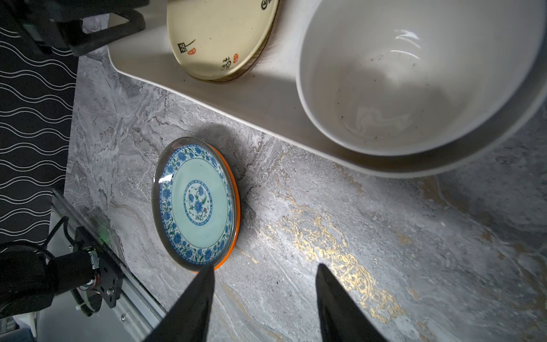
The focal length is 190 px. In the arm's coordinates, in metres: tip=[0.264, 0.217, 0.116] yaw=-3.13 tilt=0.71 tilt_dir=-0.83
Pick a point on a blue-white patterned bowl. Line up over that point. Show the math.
Blue-white patterned bowl: at (194, 205)
Where the gripper would land: (315, 225)
Offset right in the picture ≈ -0.155 m
Offset up in the picture ≈ 0.008 m
Picture right, in the arm's axes = (cos(yaw), sin(yaw)) = (cos(-3.13), sin(-3.13)) = (-1.000, -0.012)
Picture up, in the arm's axes = (-sin(yaw), cos(yaw)) = (0.012, -1.000)
Move = offset right × picture right + offset up × picture up = -0.155 × (-1.000, -0.012) + 0.008 × (0.012, -1.000) = (0.155, -0.006) m
Goal = tip + move = (0.264, 0.217) + (0.155, -0.006) = (0.419, 0.211) m
Distance to move = √(0.155² + (-0.006)²) = 0.155 m
Lined up already (within 0.02 m)? 0.155 ≥ 0.02, so no
